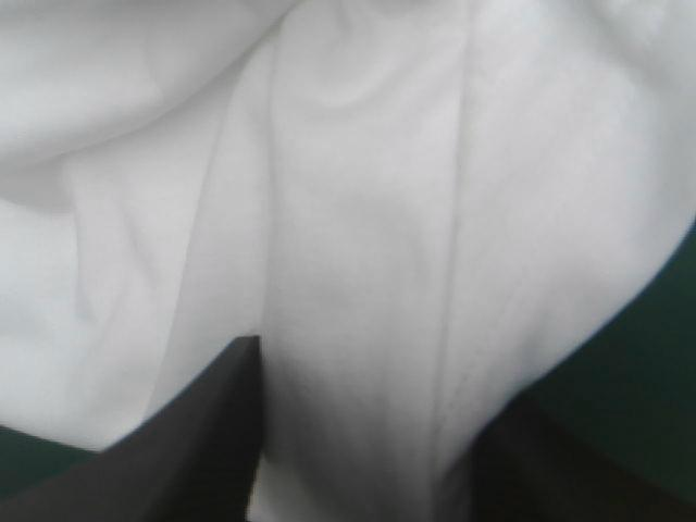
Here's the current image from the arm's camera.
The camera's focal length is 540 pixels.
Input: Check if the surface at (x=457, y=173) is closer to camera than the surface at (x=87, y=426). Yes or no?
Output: Yes
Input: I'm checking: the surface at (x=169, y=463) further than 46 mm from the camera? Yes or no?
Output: Yes
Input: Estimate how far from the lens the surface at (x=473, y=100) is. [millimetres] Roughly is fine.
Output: About 88 mm
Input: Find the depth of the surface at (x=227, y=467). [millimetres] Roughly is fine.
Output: About 91 mm
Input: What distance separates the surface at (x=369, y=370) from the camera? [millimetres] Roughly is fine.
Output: About 97 mm
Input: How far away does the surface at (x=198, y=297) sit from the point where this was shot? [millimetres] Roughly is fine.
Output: About 127 mm
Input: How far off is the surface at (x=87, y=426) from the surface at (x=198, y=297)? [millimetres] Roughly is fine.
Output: About 75 mm
